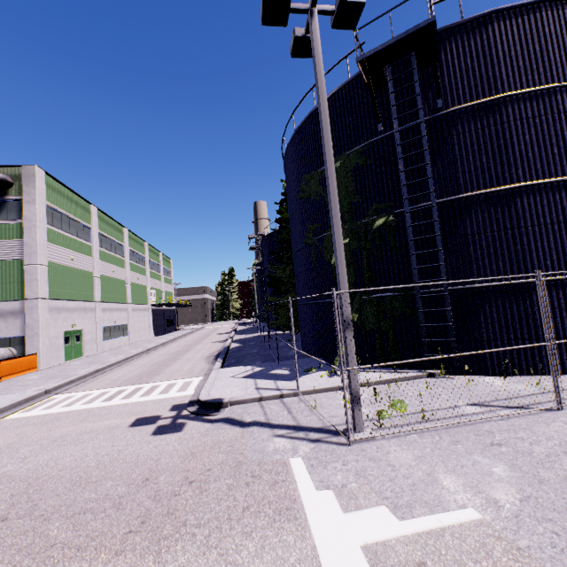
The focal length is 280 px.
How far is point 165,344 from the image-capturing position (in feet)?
103

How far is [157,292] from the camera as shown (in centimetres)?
4931

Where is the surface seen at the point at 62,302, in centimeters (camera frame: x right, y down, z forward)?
(-1813, 156, 2325)

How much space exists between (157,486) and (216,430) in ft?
7.51

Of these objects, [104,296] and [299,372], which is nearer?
[299,372]

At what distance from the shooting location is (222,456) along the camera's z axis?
594 centimetres

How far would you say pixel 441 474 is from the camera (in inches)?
178

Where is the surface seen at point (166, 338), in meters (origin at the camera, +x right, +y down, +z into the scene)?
(-16.82, 8.00, 40.94)

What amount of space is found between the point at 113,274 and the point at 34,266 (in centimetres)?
1265

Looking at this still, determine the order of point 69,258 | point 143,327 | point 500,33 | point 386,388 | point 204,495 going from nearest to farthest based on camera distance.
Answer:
point 204,495, point 386,388, point 500,33, point 69,258, point 143,327

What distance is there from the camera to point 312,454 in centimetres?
558

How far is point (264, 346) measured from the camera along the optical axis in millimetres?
21516

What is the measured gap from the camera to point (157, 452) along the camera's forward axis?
641 centimetres

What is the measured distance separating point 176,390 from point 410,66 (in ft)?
51.0

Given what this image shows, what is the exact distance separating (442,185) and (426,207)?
1.03m

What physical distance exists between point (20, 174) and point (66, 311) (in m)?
10.9

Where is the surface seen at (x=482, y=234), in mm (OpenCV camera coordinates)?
(6648, -1644, 9477)

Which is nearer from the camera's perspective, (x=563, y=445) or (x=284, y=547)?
(x=284, y=547)

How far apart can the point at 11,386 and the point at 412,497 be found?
20360 mm

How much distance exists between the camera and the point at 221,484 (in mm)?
4996

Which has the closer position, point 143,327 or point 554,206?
point 554,206

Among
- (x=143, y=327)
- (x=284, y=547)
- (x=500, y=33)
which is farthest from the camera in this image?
(x=143, y=327)

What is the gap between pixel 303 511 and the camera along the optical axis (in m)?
4.15
